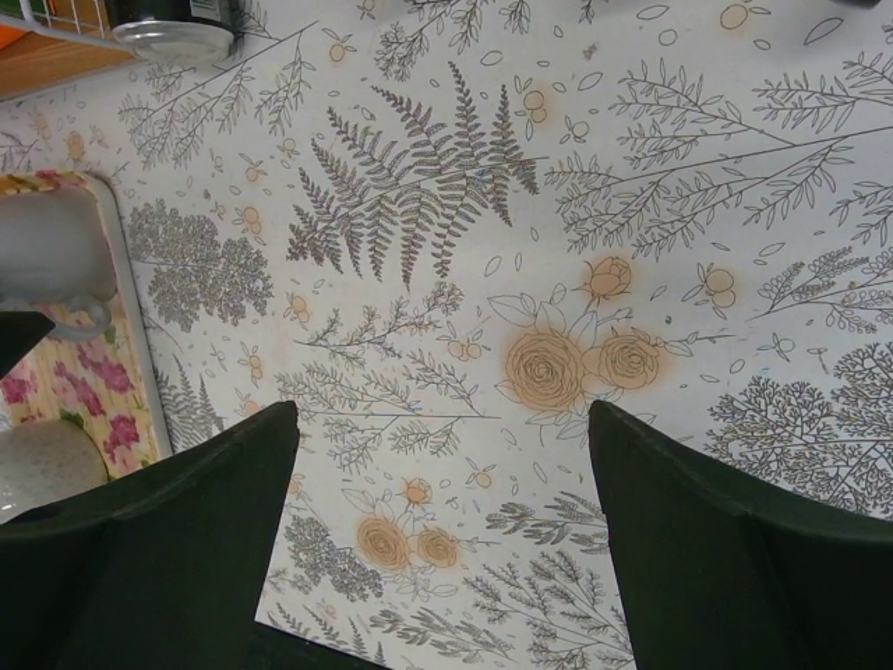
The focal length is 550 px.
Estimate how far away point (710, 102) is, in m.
0.207
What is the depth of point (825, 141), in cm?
19.5
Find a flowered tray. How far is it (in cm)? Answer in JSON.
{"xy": [98, 383], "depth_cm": 44.5}
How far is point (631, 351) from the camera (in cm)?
24.9
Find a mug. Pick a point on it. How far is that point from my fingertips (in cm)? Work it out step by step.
Where the fingertips would meet: pixel (441, 411), depth: about 14.9 cm
Mug: pixel (53, 247), depth: about 35.2 cm
Ahead = object depth - fingertip depth = 35.2 - 14.9 = 20.3 cm
Right of the fingertips: about -25.4 cm
Down from the fingertips: about -8.0 cm
Distance = sqrt(ahead^2 + right^2 + down^2) = sqrt(20.3^2 + (-25.4)^2 + (-8.0)^2) = 33.5 cm
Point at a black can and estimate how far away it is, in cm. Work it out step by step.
Location: (165, 31)
Edges: (112, 32), (233, 32)
Apparent size = 233 - 112 = 121 px
Actual size: about 5.5 cm
Depth = focal length * actual size / apparent size = 550 * 5.5 / 121 = 25.0 cm
